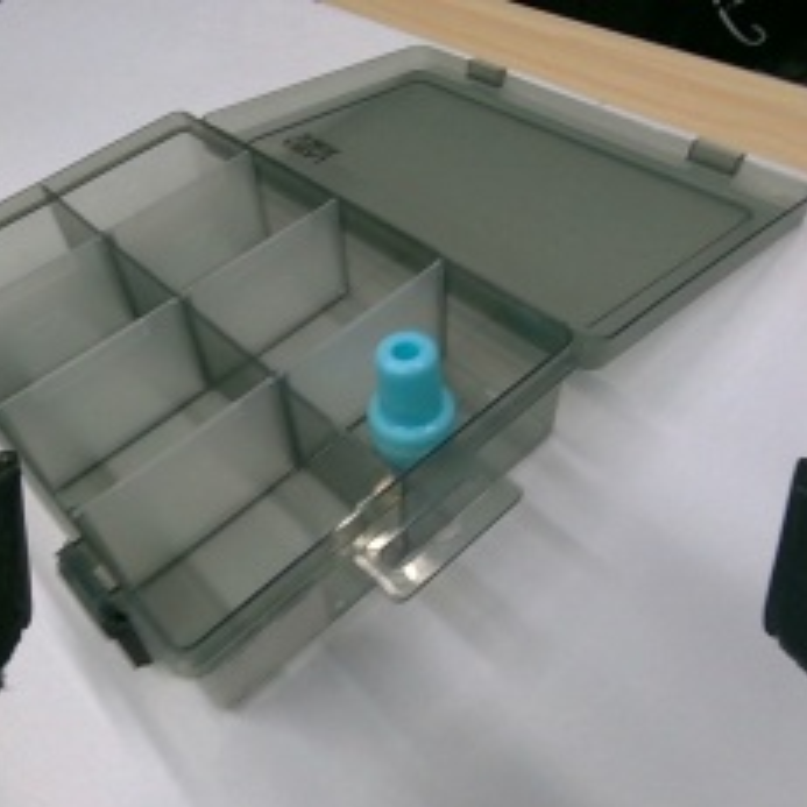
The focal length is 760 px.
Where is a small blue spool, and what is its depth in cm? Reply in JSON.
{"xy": [410, 406], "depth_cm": 21.1}
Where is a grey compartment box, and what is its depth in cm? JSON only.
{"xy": [235, 480], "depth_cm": 21.7}
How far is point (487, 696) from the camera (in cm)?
18.6
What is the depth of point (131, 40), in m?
0.459
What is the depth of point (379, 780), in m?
0.177
